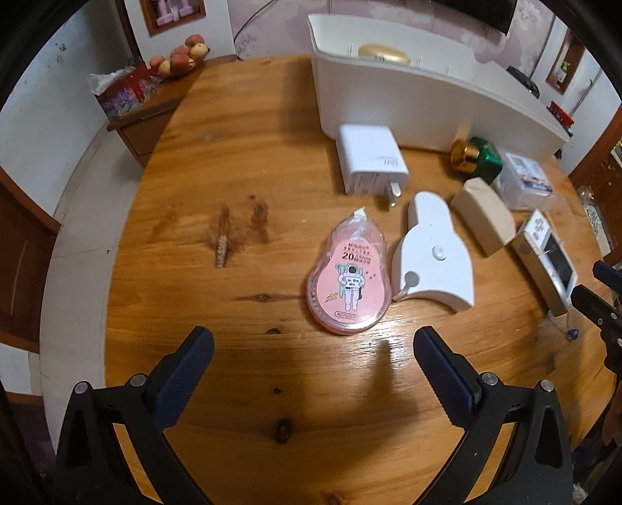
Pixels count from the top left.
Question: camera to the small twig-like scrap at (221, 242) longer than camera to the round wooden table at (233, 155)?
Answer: No

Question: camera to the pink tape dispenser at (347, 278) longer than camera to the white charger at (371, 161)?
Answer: No

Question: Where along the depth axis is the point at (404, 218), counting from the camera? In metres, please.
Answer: About 0.163 metres.

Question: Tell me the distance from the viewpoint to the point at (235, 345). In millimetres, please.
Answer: It's roughly 128 millimetres from the lens.

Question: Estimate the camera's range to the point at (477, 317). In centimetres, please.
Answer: 13.4 centimetres.

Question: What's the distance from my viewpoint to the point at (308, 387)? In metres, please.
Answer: Depth: 0.120 metres.

